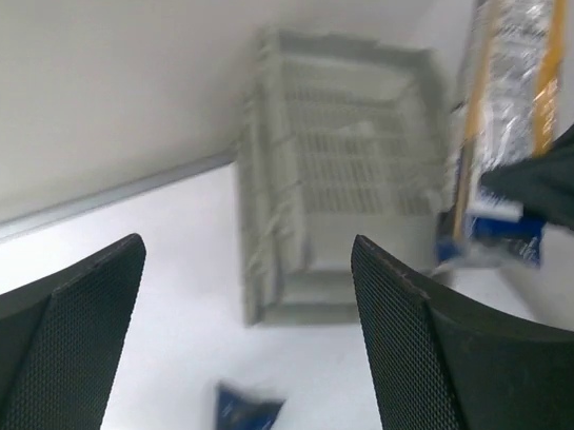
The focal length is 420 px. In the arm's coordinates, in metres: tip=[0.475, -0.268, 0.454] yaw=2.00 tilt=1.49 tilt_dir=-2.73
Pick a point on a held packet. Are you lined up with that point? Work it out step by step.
Held packet: pixel (510, 86)
Spot straight below the gripper: (176, 408)
Error right in the picture ≈ 0.203 m
Error up in the picture ≈ 0.174 m
Picture right, in the arm's axes = (cos(yaw), sin(yaw)) = (cos(2.00), sin(2.00)) = (-0.416, 0.909)
Picture up, in the arm's axes = (-sin(yaw), cos(yaw)) = (-0.909, -0.416)
Move = error right × picture right + error up × picture up = 0.203 × (-0.416, 0.909) + 0.174 × (-0.909, -0.416) = (-0.243, 0.112) m
New position = tip + move = (0.475, -0.268) + (-0.243, 0.112) = (0.232, -0.156) m
Length of the move = √((-0.243)² + 0.112²) = 0.268 m
Lined up (within 0.02 m)? 0.268 ≥ 0.02, so no
